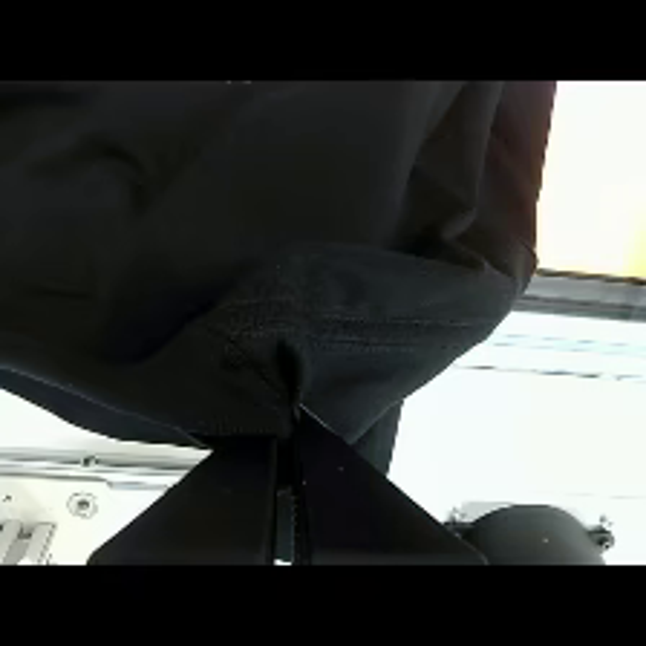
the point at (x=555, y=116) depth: 34.1 cm
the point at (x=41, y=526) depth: 45.1 cm
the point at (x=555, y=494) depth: 45.1 cm
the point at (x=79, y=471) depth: 43.7 cm
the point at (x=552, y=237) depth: 37.1 cm
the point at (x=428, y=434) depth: 42.8 cm
